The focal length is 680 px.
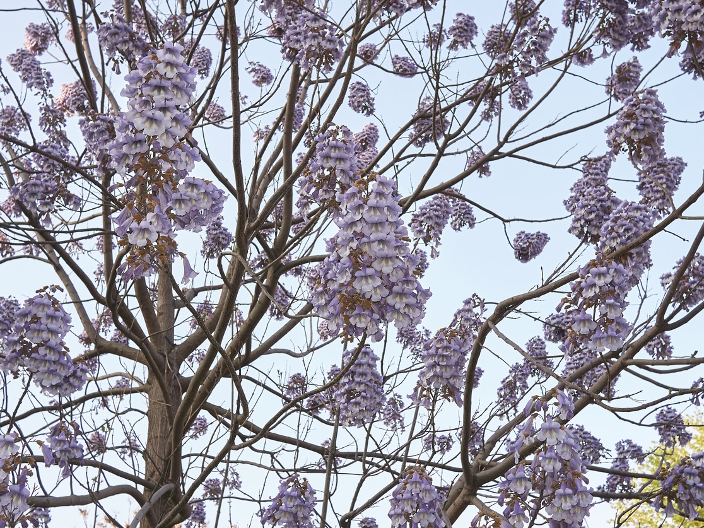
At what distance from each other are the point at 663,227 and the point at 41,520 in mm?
5048

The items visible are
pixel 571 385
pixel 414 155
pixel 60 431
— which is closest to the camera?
pixel 571 385

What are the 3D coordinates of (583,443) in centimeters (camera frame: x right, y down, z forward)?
(208, 162, 611)

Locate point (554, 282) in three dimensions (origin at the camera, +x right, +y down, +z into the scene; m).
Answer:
(1.09, 0.10, 3.64)

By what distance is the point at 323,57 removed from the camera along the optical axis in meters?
4.62

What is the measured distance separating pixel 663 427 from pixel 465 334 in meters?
3.44

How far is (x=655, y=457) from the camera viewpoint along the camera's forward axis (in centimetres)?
1600

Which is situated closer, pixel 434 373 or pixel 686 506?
pixel 434 373

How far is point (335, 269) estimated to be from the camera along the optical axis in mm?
2814

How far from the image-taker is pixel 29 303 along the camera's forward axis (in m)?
3.99

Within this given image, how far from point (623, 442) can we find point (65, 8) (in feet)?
25.6

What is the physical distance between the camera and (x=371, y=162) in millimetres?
5165

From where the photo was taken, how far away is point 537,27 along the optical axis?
212 inches

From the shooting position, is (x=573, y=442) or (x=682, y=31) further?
(x=682, y=31)

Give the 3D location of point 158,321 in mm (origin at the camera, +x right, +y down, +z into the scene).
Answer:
(-2117, 628, 7413)

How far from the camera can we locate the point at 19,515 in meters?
3.31

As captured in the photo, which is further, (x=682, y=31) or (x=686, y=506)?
(x=686, y=506)

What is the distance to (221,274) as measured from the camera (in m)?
3.63

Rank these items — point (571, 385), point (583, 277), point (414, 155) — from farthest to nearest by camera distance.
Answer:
point (414, 155) > point (583, 277) > point (571, 385)

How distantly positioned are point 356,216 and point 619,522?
2.81 meters

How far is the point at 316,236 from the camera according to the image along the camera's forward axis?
420 centimetres

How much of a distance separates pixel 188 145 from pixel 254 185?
1.35 m

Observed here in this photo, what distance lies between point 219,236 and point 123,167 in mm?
4208
